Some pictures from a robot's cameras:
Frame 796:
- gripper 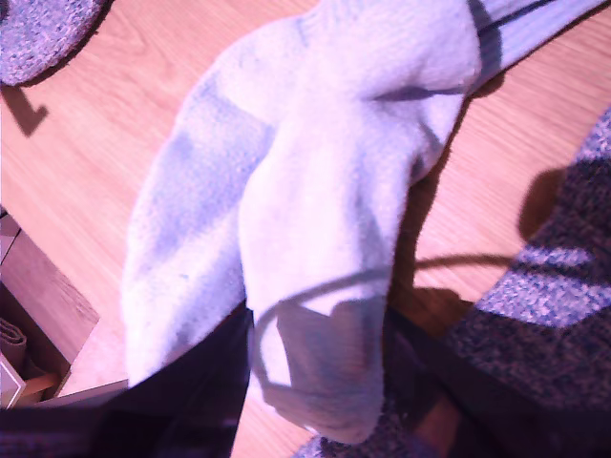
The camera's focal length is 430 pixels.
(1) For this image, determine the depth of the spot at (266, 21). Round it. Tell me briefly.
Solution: Roughly 18 cm from the viewpoint.
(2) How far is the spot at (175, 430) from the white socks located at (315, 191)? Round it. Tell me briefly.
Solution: Close to 7 cm.
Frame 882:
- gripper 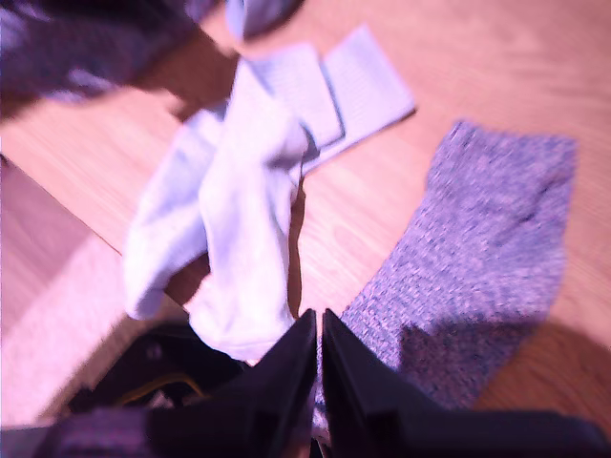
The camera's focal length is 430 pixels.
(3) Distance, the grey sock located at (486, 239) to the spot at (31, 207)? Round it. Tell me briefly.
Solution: Just about 124 cm.
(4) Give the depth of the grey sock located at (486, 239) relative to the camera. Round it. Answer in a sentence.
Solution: It's roughly 26 cm from the lens.
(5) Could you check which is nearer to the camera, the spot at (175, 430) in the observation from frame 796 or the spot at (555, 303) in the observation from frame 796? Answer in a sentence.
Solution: The nearer one is the spot at (175, 430) in the observation from frame 796.
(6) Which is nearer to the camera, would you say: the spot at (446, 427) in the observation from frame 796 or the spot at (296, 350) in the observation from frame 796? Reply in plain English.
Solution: Should be the spot at (446, 427) in the observation from frame 796.
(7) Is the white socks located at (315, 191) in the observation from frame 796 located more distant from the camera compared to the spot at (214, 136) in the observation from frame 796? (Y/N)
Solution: N
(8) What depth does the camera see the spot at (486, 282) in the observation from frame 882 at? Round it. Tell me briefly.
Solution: Roughly 25 cm from the viewpoint.
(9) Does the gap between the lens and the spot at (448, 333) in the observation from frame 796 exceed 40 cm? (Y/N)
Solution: N
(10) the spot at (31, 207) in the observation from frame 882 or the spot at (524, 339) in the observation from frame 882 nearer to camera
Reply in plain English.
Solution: Should be the spot at (524, 339) in the observation from frame 882.
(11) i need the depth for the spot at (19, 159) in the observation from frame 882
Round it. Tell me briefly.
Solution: 31 cm.
